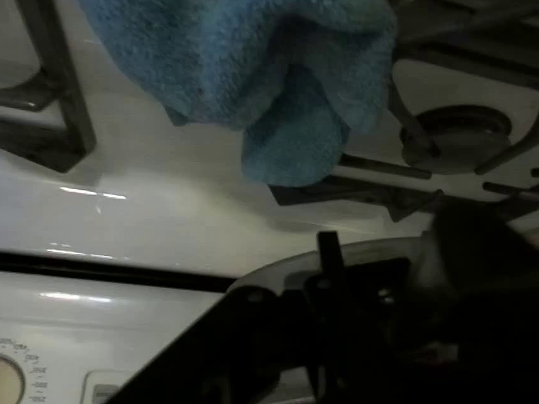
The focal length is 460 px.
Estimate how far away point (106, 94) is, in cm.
31.8
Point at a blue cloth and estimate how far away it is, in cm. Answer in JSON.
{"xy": [255, 49], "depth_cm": 18.0}
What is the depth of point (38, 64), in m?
0.282
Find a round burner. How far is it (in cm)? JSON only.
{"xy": [466, 128], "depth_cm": 32.6}
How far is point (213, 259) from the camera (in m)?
0.480
